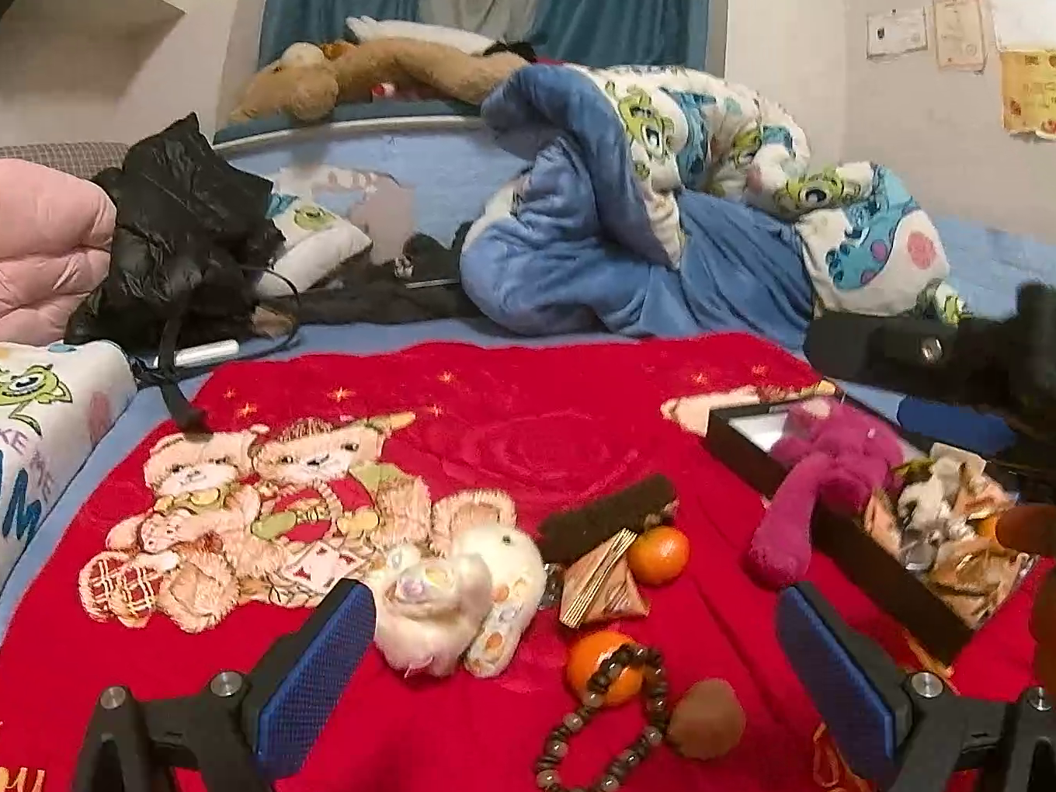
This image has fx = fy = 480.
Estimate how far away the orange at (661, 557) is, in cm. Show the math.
Physical span ≈ 3.5 cm
Opposite edges: (639, 536), (678, 574)
Span in the image = √((678 - 639)² + (574 - 536)²) = 54 px
Distance = focal length · physical span / span in the image = 480 · 3.5 / 54 = 31.1 cm
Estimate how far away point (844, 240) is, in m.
0.808
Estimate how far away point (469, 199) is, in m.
1.119
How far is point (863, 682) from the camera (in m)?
0.066
